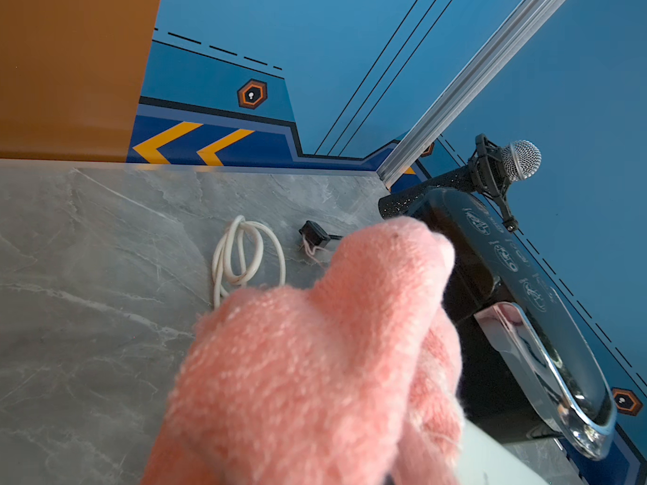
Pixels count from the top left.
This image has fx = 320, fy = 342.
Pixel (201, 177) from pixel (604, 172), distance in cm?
Roughly 67.1 centimetres

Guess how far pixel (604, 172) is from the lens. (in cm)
Roughly 53.8 centimetres

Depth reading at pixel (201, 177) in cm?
Roughly 44.7 centimetres

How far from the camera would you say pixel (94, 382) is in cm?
Roughly 26.2 centimetres

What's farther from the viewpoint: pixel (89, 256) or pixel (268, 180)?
Pixel (268, 180)

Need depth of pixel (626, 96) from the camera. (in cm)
Roughly 50.5 centimetres

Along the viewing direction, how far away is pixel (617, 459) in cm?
Roughly 58.0 centimetres

